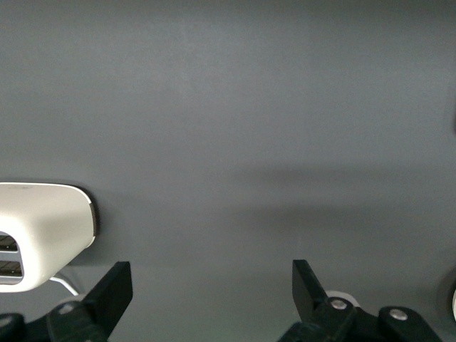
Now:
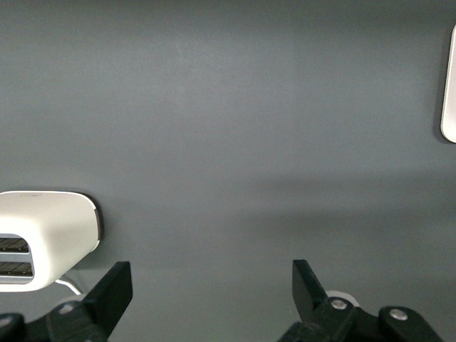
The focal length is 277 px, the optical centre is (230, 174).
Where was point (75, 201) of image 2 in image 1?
[69, 194]
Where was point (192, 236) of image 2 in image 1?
[193, 233]
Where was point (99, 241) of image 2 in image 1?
[94, 237]
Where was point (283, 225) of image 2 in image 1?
[291, 223]
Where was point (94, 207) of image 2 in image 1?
[89, 201]
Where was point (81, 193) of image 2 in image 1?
[76, 186]
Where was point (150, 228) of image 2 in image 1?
[149, 224]
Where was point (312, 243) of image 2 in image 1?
[320, 243]
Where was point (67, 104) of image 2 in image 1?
[60, 89]
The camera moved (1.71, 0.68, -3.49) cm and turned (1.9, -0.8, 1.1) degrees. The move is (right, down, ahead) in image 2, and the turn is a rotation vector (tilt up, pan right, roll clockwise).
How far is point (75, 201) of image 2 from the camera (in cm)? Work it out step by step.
Same point in image 1: (69, 194)
Lens distortion: small
Corrected for the turn = (69, 194) rotated by (-1.9, 0.8, -1.1) degrees = (74, 206)
Disparity in y = 206 - 201 = 5 px, too small to triangulate
Depth ≈ 54.9 cm
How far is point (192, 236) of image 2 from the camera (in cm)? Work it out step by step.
Same point in image 1: (193, 233)
Lens distortion: small
Corrected for the turn = (193, 233) rotated by (-1.9, 0.8, -1.1) degrees = (198, 243)
Disparity in y = 243 - 236 = 7 px, too small to triangulate
Depth ≈ 58.2 cm
